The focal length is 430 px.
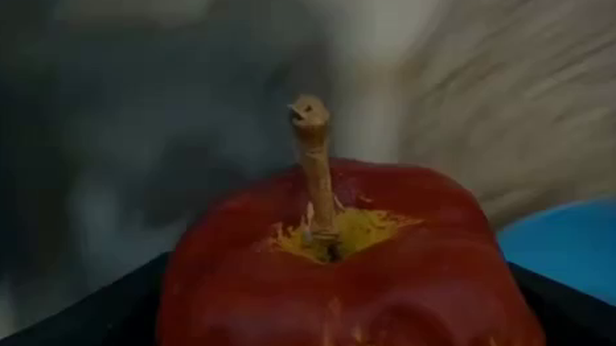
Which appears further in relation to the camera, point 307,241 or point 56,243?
point 56,243

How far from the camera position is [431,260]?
6.9 centimetres

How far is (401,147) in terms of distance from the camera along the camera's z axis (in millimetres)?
246

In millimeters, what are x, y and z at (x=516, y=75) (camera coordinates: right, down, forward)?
(121, -56, 255)

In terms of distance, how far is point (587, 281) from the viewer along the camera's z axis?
10.64 inches

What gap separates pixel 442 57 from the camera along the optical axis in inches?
9.69

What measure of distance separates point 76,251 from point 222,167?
3.31 inches

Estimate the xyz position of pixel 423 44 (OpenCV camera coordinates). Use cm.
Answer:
(6.4, -7.1, 24.4)

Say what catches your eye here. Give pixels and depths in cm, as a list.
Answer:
- red apple [346, 307]: 6.1 cm

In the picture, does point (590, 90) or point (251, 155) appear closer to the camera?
point (251, 155)

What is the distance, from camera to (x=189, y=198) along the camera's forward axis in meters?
0.22

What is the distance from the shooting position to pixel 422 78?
0.804 feet

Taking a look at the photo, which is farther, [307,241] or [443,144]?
[443,144]

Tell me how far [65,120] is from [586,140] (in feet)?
0.98

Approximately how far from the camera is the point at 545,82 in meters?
0.26

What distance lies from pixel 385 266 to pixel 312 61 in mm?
179

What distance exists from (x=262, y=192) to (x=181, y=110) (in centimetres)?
14.3

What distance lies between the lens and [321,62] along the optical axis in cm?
23.2
